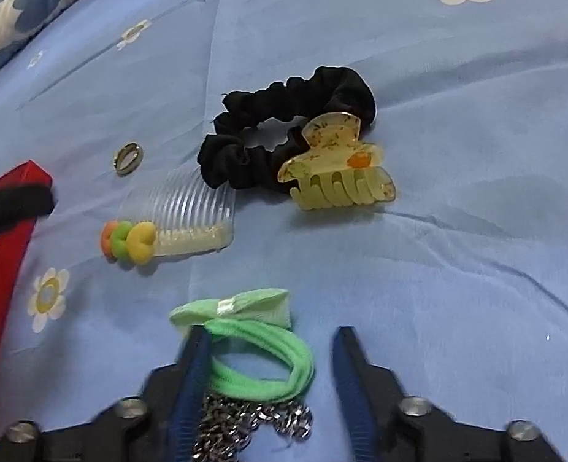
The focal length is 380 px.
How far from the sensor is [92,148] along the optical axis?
26.9 centimetres

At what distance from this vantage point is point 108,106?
0.961 ft

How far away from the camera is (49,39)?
56.6 cm

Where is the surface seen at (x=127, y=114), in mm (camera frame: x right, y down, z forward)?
(-122, -92, 270)

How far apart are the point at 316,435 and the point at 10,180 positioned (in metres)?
0.341

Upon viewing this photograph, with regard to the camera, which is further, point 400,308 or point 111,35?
point 111,35

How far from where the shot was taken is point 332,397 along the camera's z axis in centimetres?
11.9

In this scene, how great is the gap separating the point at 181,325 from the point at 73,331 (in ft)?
0.305

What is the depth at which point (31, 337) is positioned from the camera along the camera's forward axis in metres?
0.195

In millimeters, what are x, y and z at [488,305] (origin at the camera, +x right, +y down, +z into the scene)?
(69, 25, 113)

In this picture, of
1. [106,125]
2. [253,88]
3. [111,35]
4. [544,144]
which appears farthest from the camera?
[111,35]

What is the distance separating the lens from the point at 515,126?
0.140 metres

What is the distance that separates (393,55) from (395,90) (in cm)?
2.9

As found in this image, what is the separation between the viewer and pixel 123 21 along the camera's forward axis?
0.402 m

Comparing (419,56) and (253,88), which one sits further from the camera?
(253,88)

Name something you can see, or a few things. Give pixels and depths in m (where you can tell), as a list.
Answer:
- comb (187,217): 0.186 m
- green hair tie (260,358)
- silver chain (242,431)

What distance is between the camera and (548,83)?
142 millimetres

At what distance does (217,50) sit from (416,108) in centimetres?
16.3
